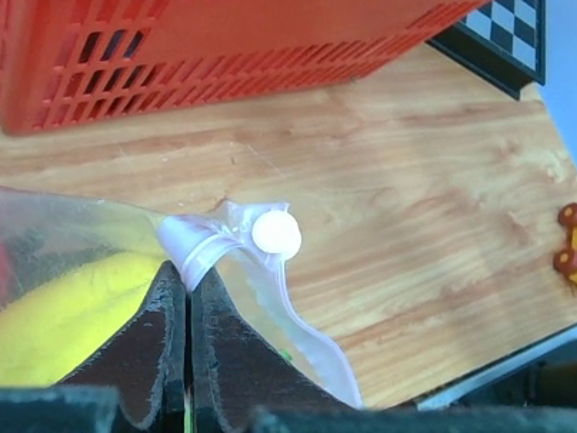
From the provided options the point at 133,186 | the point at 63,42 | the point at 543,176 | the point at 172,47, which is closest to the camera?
the point at 63,42

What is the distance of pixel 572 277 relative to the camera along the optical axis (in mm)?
711

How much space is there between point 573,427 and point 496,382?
2.015 ft

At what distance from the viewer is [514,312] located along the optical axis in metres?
0.66

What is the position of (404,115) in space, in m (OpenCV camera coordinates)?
(0.120, -0.108, 0.681)

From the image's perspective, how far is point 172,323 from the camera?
104 millimetres

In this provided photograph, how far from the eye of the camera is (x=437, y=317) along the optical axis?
1.979 ft

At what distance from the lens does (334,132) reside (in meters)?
0.62

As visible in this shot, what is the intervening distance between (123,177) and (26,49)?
0.582 feet

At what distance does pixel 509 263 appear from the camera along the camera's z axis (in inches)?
26.90

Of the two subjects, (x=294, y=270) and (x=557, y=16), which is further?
(x=557, y=16)

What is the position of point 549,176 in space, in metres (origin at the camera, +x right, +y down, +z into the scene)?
(0.300, -0.048, 0.775)

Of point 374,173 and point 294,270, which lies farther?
point 374,173

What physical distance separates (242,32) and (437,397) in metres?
0.37

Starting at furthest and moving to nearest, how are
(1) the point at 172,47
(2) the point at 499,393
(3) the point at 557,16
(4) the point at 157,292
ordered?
1. (3) the point at 557,16
2. (2) the point at 499,393
3. (1) the point at 172,47
4. (4) the point at 157,292

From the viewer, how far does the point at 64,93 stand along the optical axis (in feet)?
1.25

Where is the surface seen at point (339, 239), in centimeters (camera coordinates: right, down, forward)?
(4.3, 2.0, 57.3)

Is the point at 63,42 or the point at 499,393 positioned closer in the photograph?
the point at 63,42

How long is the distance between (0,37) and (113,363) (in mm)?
313

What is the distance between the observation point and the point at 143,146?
19.57 inches

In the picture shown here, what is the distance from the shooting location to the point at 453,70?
2.472 ft

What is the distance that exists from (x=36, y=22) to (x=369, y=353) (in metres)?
0.39

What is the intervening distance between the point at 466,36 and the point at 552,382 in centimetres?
38.0
